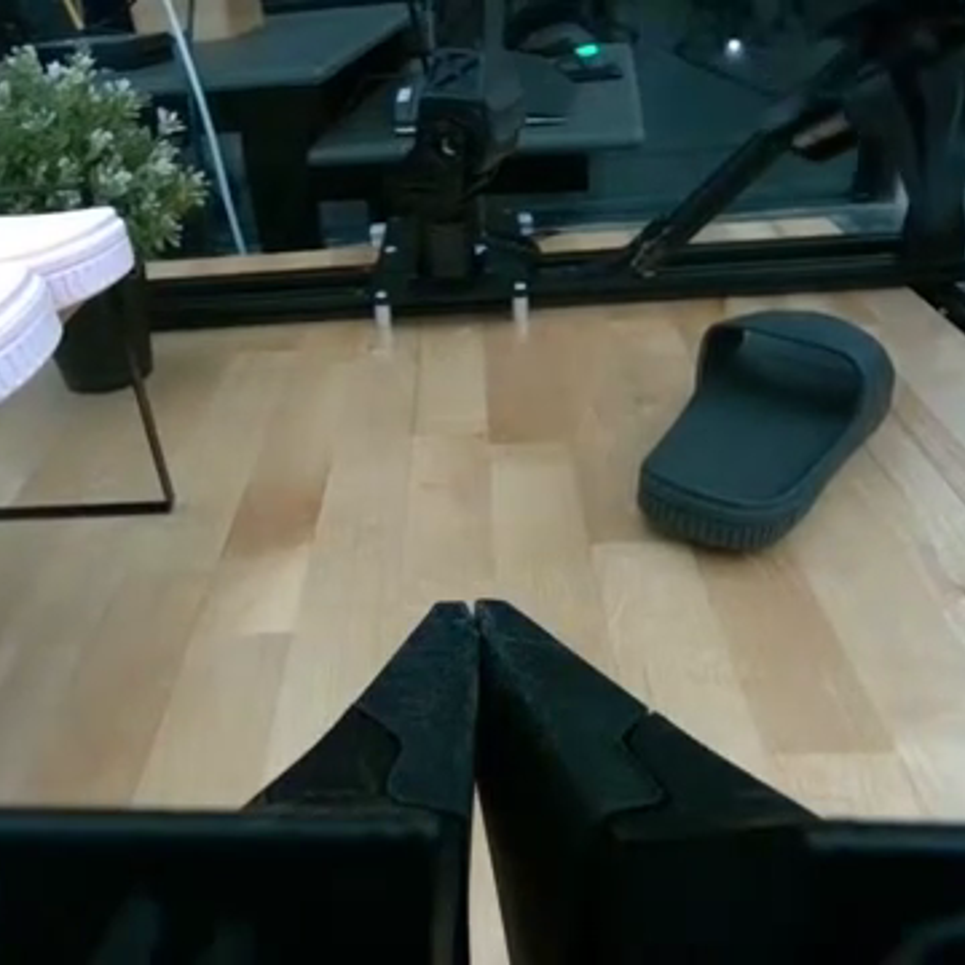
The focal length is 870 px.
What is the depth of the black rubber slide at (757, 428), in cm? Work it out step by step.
Physical span ≈ 8.9 cm
Endpoints: (693, 397), (838, 467)
Span in the image = sqrt((838 - 693)^2 + (467 - 397)^2) = 161 px
Distance = focal length * physical span / span in the image = 870 * 8.9 / 161 = 48.1 cm
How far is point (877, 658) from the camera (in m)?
0.356
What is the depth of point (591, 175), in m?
0.958
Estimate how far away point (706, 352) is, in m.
0.520
